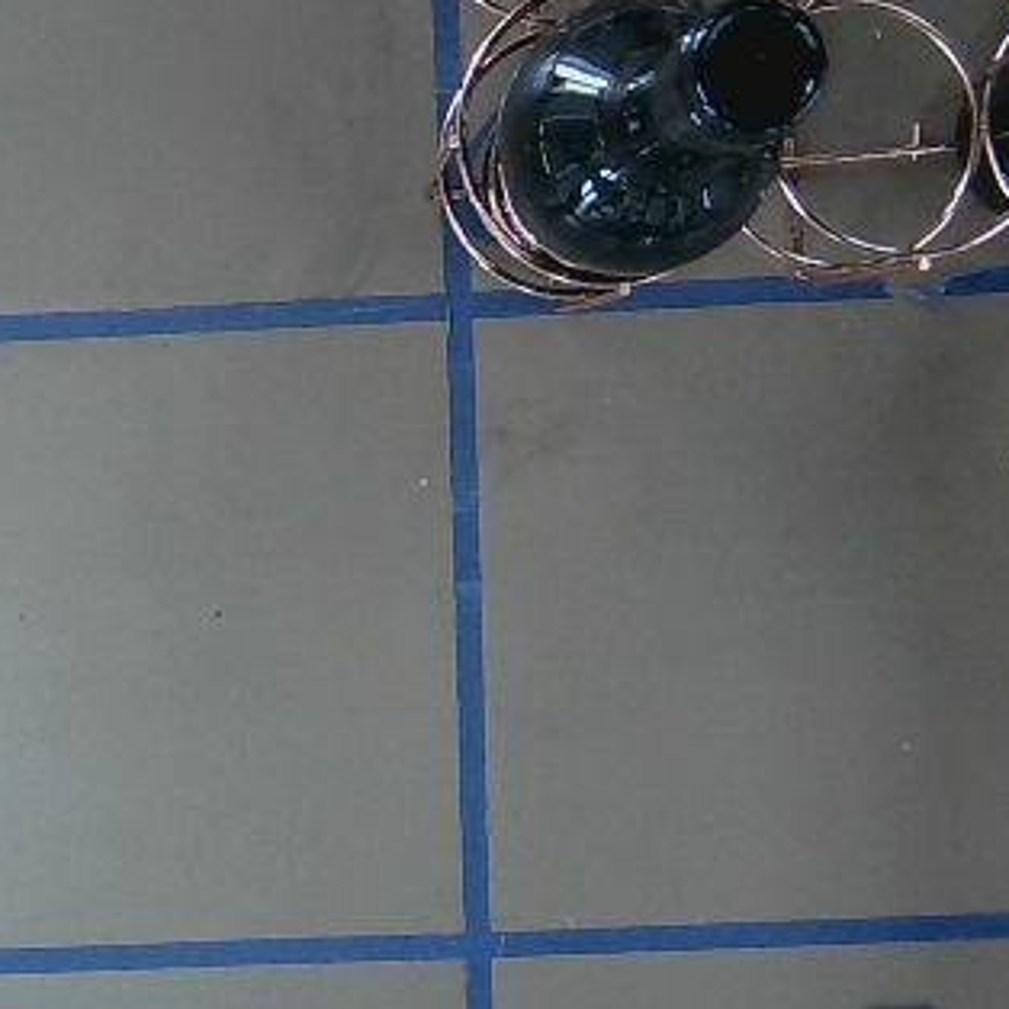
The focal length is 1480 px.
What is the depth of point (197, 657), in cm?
55.4
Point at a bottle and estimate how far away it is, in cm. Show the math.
Position in the image: (621, 149)
Edges: (524, 58), (771, 182)
Size in the image = √((771 - 524)² + (182 - 58)²) = 276 px
Physical size ≈ 7.1 cm
Depth = focal length × physical size / size in the image = 1480 × 7.1 / 276 = 38.1 cm
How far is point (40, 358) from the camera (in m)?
0.55
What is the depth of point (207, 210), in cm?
54.1
